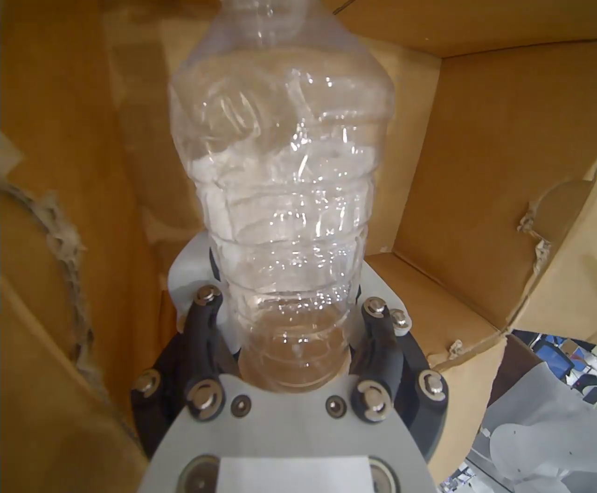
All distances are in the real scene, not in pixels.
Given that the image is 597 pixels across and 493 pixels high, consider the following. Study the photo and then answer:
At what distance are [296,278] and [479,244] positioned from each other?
216 millimetres

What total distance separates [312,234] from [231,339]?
0.185 ft

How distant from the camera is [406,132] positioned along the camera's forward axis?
233 millimetres

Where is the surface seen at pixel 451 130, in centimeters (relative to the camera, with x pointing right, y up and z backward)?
(16.3, 11.9, -21.5)

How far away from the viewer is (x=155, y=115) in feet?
0.493

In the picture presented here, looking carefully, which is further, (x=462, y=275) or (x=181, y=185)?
(x=462, y=275)

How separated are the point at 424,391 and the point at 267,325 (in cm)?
5.8

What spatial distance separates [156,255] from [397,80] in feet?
0.907

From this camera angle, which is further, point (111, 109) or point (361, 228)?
point (111, 109)

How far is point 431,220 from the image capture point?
25.0 cm

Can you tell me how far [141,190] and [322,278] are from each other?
0.163m

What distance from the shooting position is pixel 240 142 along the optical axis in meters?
0.066

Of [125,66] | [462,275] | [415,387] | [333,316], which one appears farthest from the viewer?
[462,275]

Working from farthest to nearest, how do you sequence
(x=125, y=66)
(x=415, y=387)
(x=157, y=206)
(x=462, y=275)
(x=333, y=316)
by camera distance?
(x=462, y=275)
(x=157, y=206)
(x=125, y=66)
(x=333, y=316)
(x=415, y=387)

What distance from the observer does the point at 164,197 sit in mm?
177

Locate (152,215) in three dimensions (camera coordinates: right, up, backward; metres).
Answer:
(-0.114, 0.027, -0.181)

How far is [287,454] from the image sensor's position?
0.049 metres

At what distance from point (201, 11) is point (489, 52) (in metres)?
0.232

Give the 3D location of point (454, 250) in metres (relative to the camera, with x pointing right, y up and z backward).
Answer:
(0.173, -0.001, -0.229)

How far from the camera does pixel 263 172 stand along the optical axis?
2.74 inches

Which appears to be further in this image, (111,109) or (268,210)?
(111,109)

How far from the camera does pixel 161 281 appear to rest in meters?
0.210

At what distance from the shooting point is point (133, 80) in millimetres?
137
